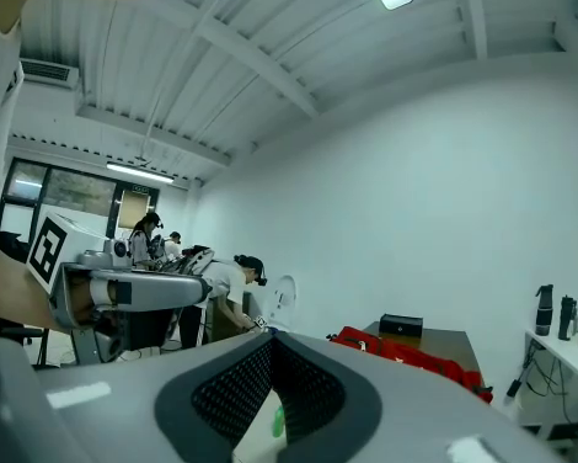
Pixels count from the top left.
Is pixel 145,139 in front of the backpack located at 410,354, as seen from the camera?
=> No
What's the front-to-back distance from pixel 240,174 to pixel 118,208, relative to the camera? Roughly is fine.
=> Around 0.5 m
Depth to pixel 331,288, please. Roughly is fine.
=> Around 1.4 m
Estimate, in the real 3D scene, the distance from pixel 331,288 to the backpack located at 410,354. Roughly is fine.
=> Around 1.0 m
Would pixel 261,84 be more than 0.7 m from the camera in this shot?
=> Yes
